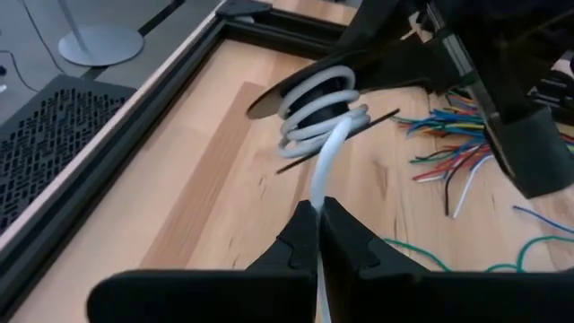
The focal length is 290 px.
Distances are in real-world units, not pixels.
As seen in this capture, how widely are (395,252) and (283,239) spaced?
0.027 m

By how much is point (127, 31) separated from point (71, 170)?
1743mm

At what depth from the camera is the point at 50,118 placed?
0.482 meters

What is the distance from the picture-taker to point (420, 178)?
271mm

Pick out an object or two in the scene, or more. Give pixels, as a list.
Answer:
- white cord (327, 157)

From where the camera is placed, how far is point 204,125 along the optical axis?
27.7 centimetres

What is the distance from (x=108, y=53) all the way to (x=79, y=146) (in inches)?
50.79

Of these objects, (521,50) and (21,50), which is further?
(21,50)

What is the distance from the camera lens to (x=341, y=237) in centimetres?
7.4

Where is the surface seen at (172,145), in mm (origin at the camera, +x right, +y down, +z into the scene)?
(-103, -16, 257)

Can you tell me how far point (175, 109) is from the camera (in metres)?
0.286

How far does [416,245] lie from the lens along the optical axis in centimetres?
22.9

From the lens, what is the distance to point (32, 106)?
1.617ft

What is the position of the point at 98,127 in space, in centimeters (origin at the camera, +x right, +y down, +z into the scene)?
(-32.3, -6.2, 48.7)

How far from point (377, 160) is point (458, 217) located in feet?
0.280

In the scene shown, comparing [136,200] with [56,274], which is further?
[136,200]

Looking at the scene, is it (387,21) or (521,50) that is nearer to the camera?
(387,21)

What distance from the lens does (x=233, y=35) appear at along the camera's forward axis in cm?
36.8
